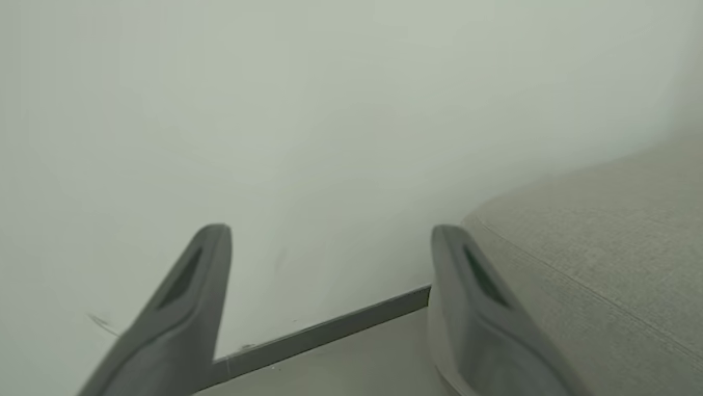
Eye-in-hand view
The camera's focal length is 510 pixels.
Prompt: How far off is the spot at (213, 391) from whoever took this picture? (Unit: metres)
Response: 0.839 m

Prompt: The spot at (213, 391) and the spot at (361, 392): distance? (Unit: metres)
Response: 0.250 m

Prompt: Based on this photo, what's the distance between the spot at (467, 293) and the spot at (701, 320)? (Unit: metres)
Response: 0.447 m

